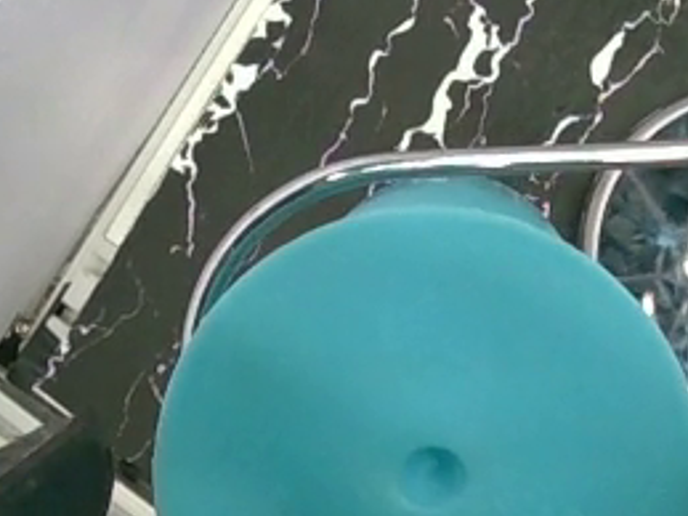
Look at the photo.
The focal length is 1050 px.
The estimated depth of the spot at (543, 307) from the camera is 14 cm.
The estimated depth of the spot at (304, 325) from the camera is 14 cm.
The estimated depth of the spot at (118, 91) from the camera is 51 cm.
